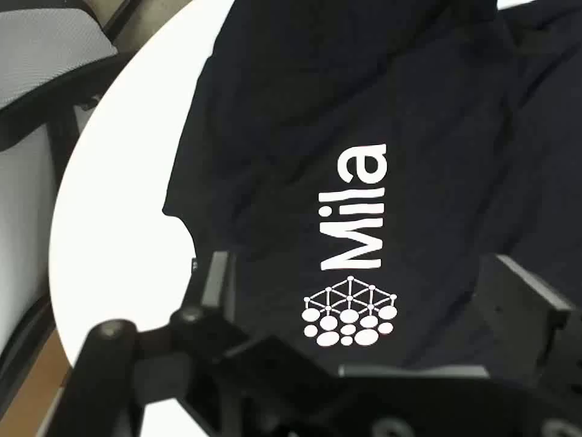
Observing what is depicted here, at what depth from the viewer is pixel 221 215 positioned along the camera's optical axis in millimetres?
453

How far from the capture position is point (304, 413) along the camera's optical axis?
3.12 inches

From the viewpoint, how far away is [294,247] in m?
0.459

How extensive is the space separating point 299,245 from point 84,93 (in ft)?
1.017

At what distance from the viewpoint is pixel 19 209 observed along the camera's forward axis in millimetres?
490

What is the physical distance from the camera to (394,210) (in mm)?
442

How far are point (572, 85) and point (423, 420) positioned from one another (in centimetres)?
39.2

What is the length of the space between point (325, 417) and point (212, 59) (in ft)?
1.194

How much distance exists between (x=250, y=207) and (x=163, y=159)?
99 millimetres

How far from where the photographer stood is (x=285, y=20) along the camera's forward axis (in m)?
0.372

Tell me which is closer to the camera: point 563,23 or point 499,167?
point 563,23

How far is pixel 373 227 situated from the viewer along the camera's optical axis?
45.0cm

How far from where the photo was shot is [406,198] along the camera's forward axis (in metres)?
0.436

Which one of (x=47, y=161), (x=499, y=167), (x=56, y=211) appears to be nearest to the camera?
(x=499, y=167)

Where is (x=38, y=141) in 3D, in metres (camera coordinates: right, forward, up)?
(-0.294, 0.505, 0.090)

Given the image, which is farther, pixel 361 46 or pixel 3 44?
pixel 3 44

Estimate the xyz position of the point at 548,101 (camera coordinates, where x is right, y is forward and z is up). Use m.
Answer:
(0.220, 0.390, 0.100)
